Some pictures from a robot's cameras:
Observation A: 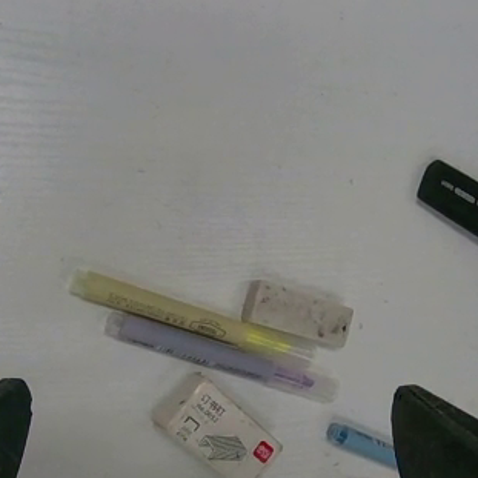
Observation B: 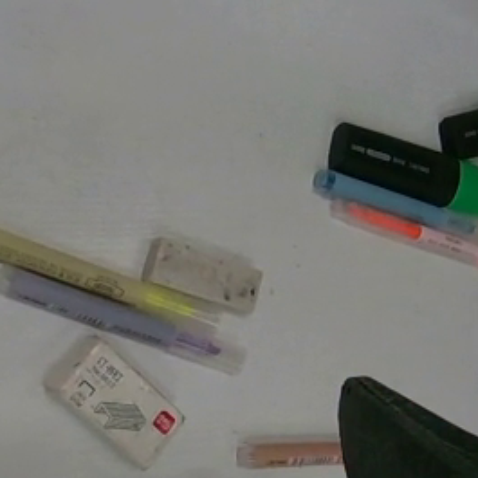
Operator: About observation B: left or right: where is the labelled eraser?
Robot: left
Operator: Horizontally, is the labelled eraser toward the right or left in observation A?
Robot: right
